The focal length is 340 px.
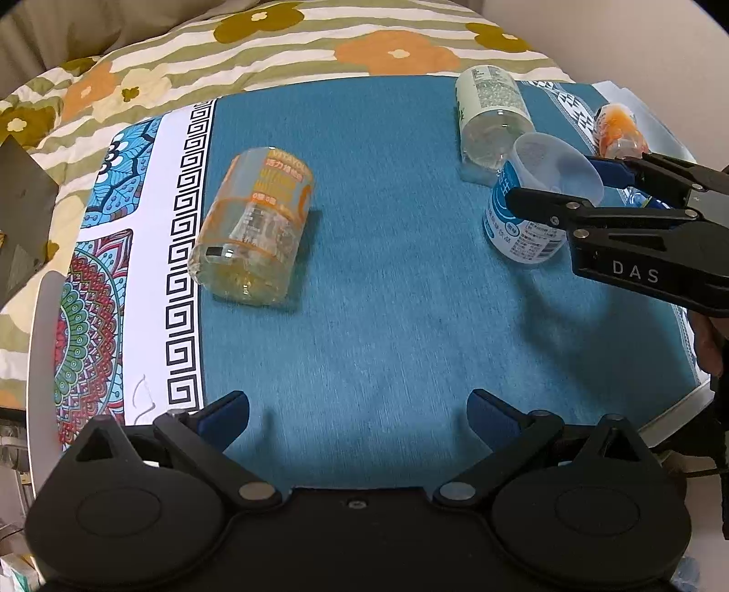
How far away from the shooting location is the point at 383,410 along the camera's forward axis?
0.186 metres

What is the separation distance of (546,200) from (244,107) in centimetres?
28.9

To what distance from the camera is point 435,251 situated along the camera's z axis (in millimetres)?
223

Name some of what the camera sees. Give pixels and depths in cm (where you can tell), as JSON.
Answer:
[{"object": "teal mat", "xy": [387, 296], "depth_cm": 21.0}, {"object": "clear orange-labelled cup", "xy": [253, 228]}, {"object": "green-labelled bottle", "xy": [492, 119], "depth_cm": 20.2}]

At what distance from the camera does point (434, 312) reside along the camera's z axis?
207mm

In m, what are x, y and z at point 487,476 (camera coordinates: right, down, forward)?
(0.028, 0.035, 0.064)

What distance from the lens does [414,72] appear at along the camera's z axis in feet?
1.934

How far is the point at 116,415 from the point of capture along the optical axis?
17.8cm

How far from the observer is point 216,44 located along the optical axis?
640mm

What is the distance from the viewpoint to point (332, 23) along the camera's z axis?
2.156 feet

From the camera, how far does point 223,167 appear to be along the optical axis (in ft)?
0.810

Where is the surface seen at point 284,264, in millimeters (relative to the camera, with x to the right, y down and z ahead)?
(-39, -27, 176)

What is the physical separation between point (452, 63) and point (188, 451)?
33.89 inches

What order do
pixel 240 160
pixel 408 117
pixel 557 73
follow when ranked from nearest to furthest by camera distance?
pixel 240 160 < pixel 408 117 < pixel 557 73

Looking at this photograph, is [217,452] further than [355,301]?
No

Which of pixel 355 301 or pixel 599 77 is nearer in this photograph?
pixel 355 301

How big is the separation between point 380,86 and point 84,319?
0.344 metres

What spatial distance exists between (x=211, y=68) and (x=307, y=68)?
0.264 metres
